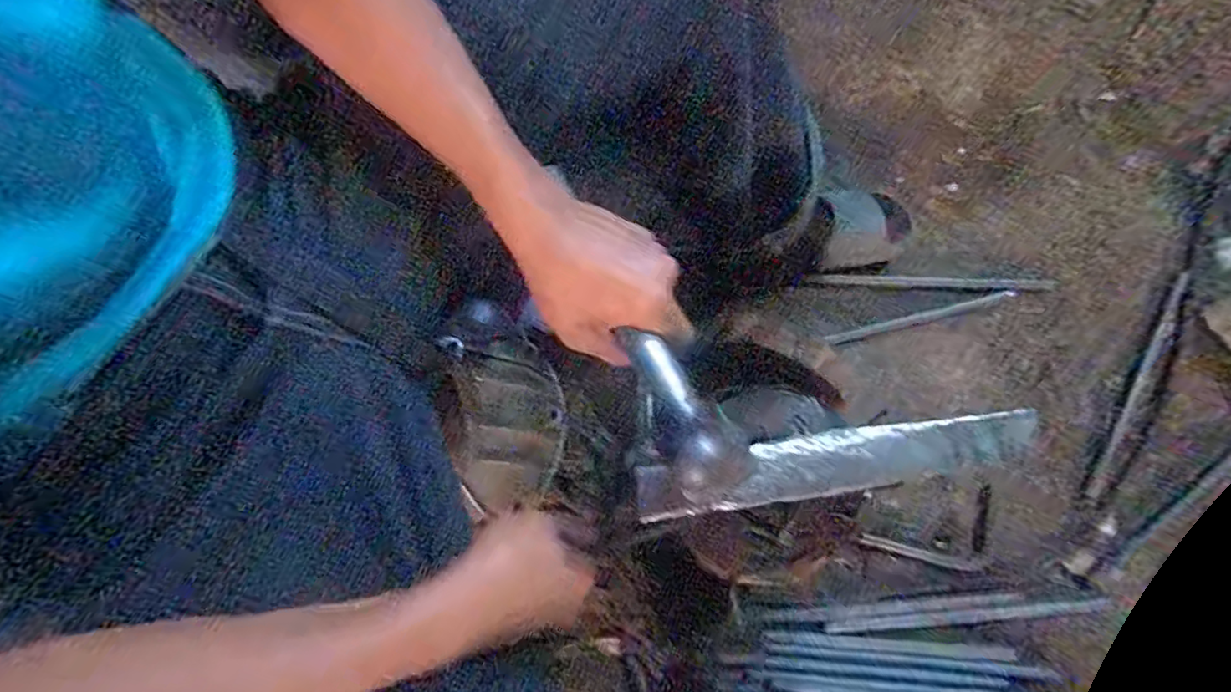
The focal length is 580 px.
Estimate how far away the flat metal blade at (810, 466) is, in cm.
42.9
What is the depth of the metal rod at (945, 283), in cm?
79.2
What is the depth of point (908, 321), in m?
0.777
